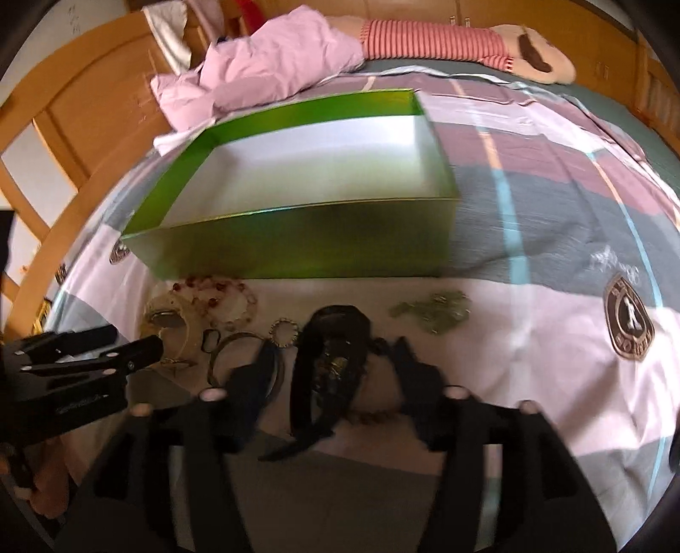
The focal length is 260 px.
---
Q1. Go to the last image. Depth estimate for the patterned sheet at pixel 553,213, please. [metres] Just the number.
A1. 0.183

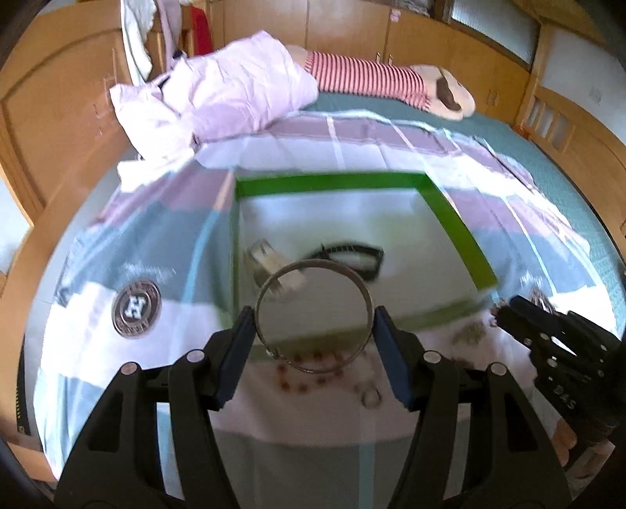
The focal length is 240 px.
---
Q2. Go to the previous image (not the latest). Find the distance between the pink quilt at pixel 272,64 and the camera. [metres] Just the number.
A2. 0.441

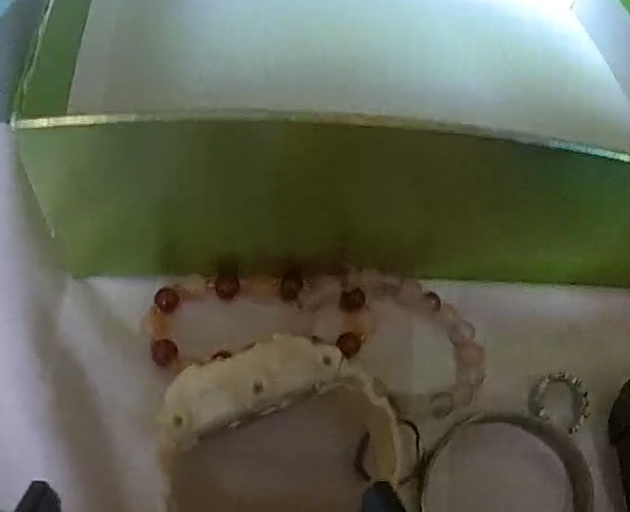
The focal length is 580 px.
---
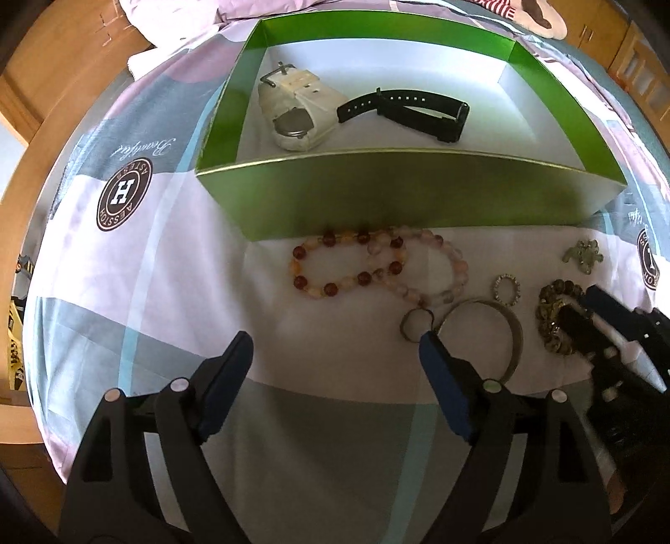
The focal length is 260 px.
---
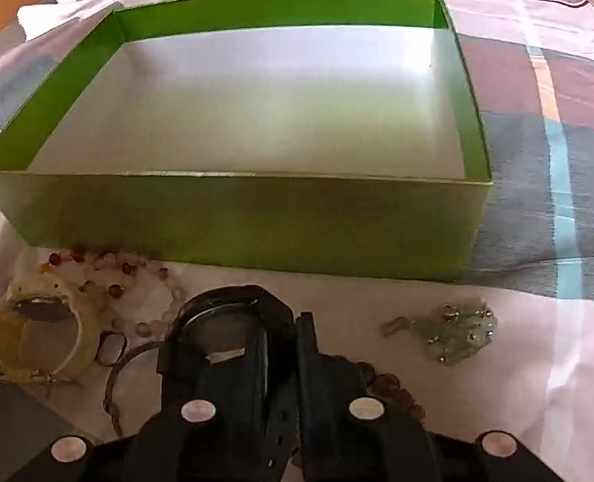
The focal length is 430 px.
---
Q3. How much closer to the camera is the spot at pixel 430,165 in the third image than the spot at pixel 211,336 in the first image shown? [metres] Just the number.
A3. 0.045

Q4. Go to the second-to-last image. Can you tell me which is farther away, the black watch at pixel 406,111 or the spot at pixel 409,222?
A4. black watch at pixel 406,111

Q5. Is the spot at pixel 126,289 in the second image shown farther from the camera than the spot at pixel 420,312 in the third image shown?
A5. yes

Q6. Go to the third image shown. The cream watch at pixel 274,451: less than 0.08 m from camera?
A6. no

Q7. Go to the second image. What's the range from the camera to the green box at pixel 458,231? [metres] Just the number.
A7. 0.267

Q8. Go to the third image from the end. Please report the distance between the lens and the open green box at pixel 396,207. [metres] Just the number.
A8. 0.155

